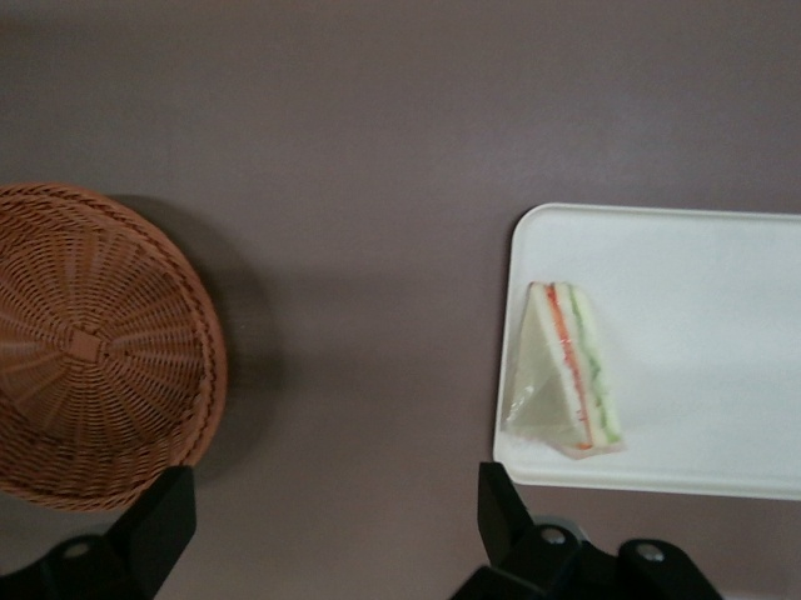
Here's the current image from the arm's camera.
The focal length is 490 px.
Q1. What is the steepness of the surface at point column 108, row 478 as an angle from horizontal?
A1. 50 deg

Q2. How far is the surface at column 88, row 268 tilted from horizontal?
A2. 3 deg

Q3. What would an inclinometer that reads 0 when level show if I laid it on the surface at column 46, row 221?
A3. 44 deg

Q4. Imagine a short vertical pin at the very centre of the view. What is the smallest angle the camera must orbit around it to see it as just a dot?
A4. 9 deg

